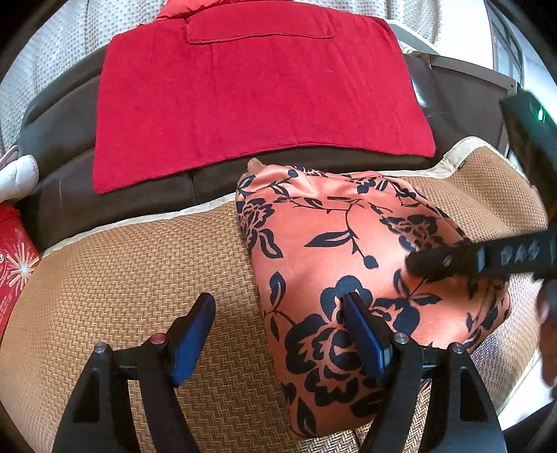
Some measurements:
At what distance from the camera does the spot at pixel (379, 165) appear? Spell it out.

Four hundred forty-five millimetres

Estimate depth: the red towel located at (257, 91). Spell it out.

Three hundred sixty-two millimetres

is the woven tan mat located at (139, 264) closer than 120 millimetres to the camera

No

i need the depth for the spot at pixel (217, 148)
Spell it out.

Three hundred sixty-eight millimetres

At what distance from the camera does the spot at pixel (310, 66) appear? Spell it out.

Three hundred seventy-one millimetres

